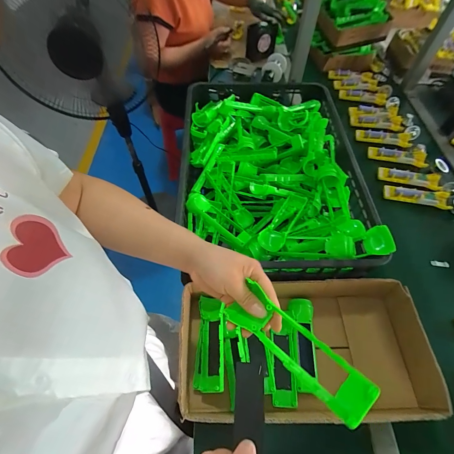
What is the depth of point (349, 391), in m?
0.267
